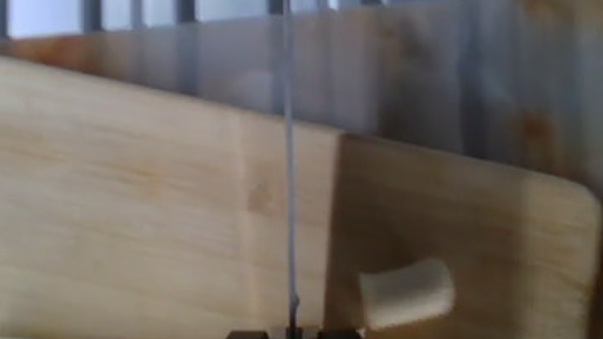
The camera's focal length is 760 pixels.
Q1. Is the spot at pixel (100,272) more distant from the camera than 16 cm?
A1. Yes.

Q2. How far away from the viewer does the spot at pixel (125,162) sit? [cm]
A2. 22.8 cm.

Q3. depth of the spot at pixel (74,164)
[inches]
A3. 9.0 in.

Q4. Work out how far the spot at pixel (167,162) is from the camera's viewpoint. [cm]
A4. 22.7 cm.

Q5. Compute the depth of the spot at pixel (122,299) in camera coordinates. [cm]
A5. 22.5 cm.

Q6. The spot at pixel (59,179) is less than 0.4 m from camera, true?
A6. Yes.

